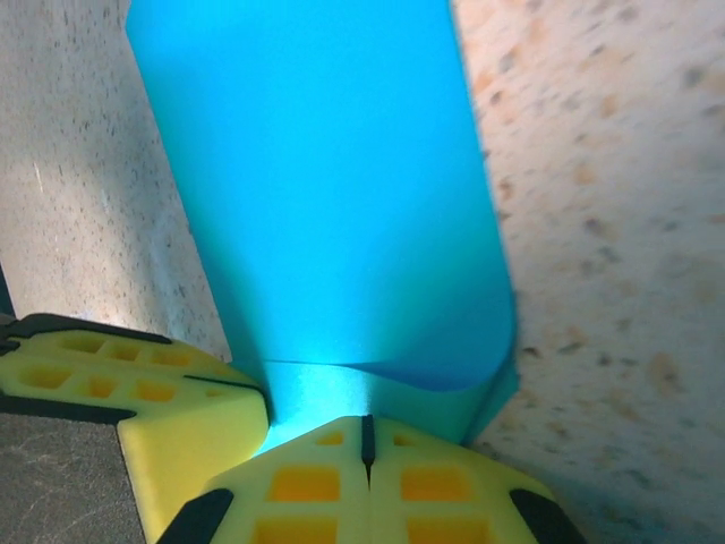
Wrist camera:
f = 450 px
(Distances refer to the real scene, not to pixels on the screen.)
The estimated distance from the spot at pixel <73, 503> to the spot at pixel <264, 60> is 10.0 cm.
Measured from the camera, the spot at pixel <324, 20> is 7.6 cm away.
Given the spot at pixel <73, 503> and the spot at pixel <417, 180>, the farther one from the lens is the spot at pixel <73, 503>.
The camera sees the spot at pixel <436, 390> at a depth of 8.0 cm.
The spot at pixel <547, 482> appears at a camera distance of 6.8 cm.
From the look of it, the spot at pixel <264, 60> is 8.9 cm from the camera.
The spot at pixel <136, 271> has a depth from the camera of 18.2 cm.
